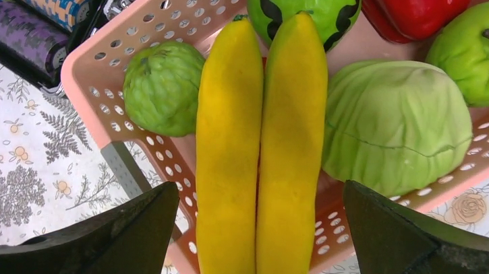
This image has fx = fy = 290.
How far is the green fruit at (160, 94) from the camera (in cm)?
20.8
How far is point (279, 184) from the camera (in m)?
0.157
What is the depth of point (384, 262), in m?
0.101
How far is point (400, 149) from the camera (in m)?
0.156
